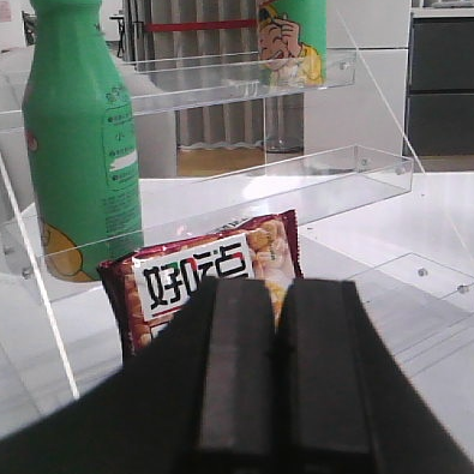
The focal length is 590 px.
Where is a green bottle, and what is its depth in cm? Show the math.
Pixel: (77, 102)
Endpoints: (24, 115), (129, 103)
Apparent size = sqrt((129 - 24)**2 + (115 - 103)**2) = 106 px
Physical size ~ 6.2 cm
Distance from the camera = focal length * physical size / apparent size = 590 * 6.2 / 106 = 34.5 cm
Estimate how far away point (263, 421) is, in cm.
7.7
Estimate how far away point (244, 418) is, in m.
0.076
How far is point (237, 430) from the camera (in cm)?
7.4
